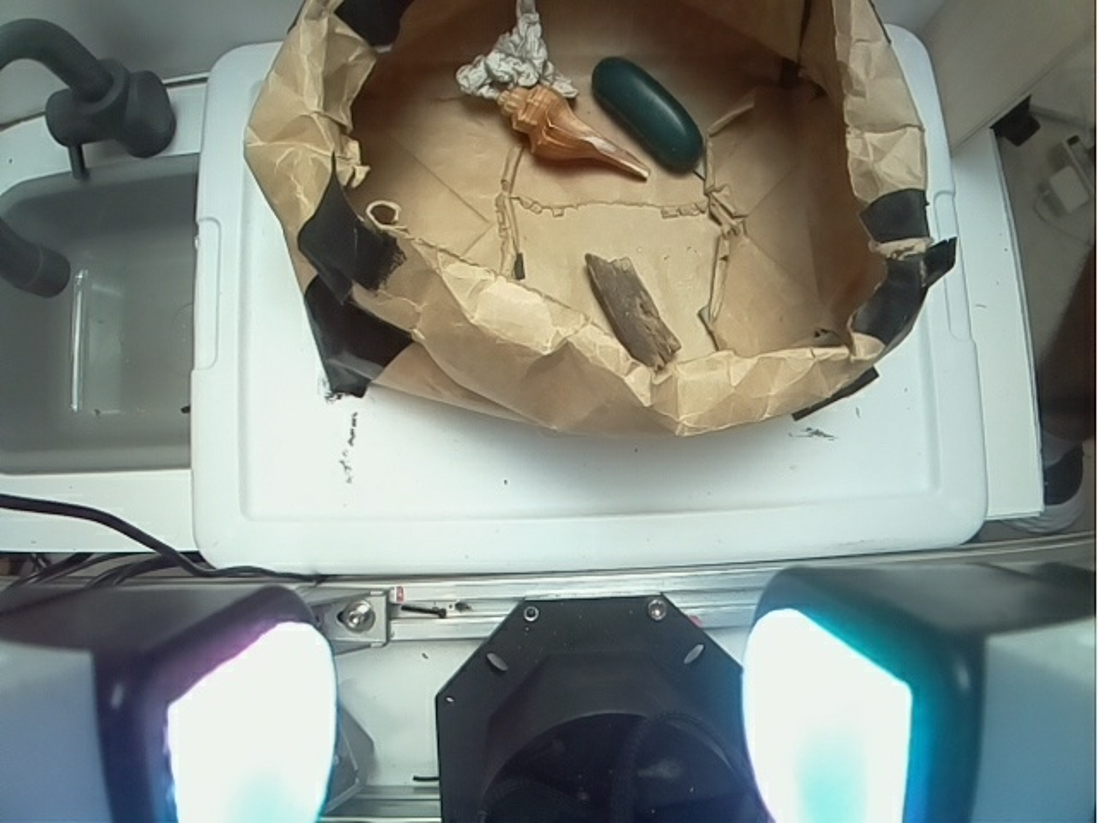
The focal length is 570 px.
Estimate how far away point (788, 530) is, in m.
0.284
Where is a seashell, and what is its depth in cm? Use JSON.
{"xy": [558, 122], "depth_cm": 28.4}
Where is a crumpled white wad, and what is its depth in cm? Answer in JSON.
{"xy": [512, 66], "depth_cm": 27.8}
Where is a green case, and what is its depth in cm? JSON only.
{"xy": [647, 112], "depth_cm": 28.7}
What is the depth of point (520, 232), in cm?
29.9
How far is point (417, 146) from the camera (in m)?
0.304
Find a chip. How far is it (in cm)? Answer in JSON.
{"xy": [628, 307], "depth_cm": 28.6}
